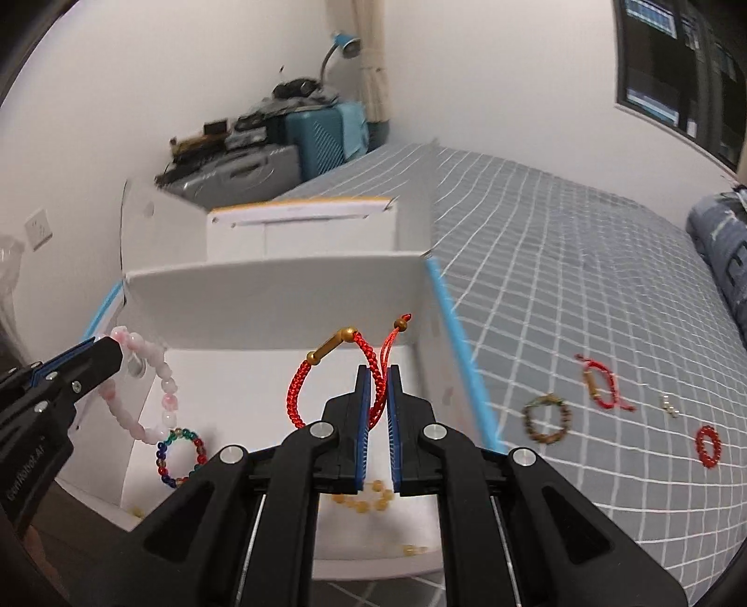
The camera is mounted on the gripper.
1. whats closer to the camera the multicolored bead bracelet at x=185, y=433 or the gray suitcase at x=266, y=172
The multicolored bead bracelet
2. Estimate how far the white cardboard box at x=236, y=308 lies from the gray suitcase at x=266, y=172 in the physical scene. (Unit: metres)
0.67 m
